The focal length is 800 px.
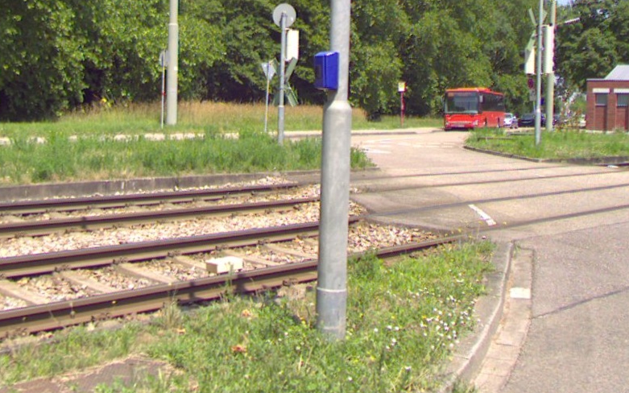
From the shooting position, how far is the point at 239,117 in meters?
34.4

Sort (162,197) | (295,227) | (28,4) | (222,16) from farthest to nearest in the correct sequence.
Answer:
(222,16) → (28,4) → (162,197) → (295,227)

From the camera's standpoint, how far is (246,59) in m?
57.5

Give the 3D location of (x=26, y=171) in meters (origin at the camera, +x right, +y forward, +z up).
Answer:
(-4.27, 11.44, 0.32)

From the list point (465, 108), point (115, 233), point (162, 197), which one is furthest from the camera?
point (465, 108)

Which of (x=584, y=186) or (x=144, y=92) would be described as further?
(x=144, y=92)

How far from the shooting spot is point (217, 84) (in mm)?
58083

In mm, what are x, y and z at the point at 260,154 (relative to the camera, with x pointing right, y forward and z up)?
(-1023, 14983, 752)

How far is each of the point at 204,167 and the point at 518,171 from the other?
26.2 feet

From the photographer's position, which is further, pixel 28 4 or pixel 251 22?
pixel 251 22

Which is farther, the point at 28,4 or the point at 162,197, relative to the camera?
the point at 28,4

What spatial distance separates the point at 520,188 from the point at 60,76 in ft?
82.3

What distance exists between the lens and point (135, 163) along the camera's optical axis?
13050mm

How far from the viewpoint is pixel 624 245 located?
873 centimetres

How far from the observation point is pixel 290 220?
414 inches

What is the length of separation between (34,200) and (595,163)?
16383 millimetres

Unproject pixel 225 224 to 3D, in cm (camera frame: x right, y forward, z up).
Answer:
(-110, 982, -33)

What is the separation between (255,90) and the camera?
57.7 meters

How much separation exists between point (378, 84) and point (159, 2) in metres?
32.1

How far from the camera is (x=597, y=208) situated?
11854 mm

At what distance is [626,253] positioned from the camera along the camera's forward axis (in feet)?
27.5

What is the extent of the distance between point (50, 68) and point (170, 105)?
25.7 ft

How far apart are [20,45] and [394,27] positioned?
155ft
